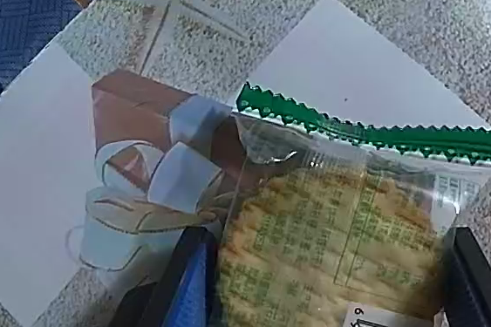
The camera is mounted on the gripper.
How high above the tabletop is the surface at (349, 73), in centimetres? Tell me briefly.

Measured up from the tabletop, the surface at (349, 73) is at 0.0 cm.

